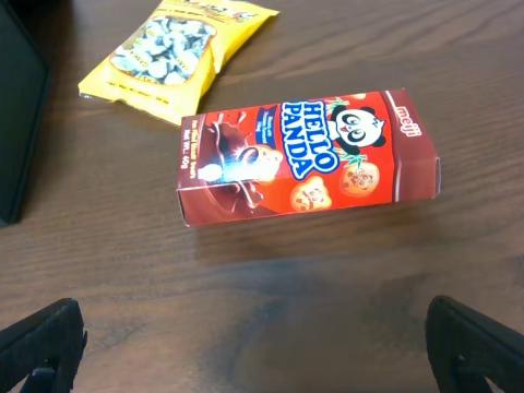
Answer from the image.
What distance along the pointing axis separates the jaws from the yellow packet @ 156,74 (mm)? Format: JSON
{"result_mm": 221}

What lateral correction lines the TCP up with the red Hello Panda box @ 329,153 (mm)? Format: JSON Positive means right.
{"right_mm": 43}

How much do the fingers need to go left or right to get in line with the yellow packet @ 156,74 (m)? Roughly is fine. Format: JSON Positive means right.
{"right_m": -0.07}

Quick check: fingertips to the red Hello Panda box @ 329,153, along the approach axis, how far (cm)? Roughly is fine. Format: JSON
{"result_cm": 11}

